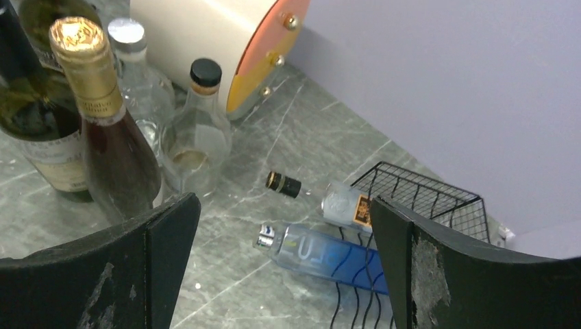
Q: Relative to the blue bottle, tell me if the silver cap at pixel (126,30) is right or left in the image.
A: Left.
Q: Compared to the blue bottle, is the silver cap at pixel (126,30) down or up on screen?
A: Up.
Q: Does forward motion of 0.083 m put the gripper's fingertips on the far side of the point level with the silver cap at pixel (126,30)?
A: No.
